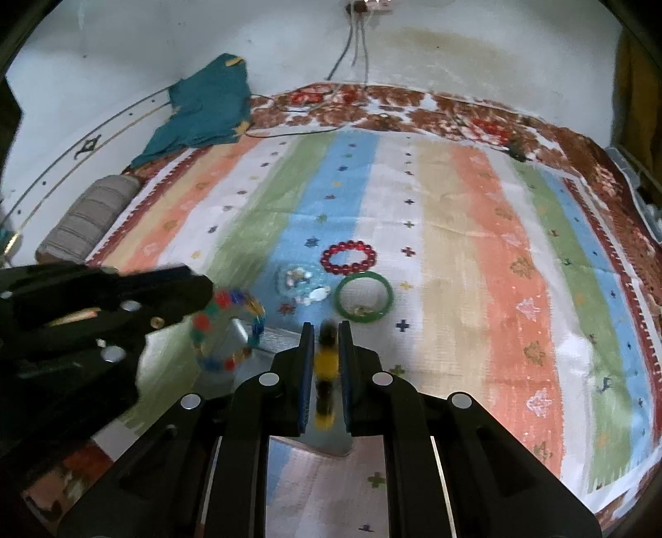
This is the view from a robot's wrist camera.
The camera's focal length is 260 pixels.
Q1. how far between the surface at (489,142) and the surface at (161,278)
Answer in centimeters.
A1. Roughly 86.1 cm.

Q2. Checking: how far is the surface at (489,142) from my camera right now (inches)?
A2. Roughly 23.8 in.

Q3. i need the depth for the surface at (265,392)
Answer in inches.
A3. Roughly 2.8 in.

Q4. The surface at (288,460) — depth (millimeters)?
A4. Roughly 185 mm.

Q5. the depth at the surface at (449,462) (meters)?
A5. Roughly 0.052 m.

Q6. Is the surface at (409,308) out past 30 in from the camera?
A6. No.

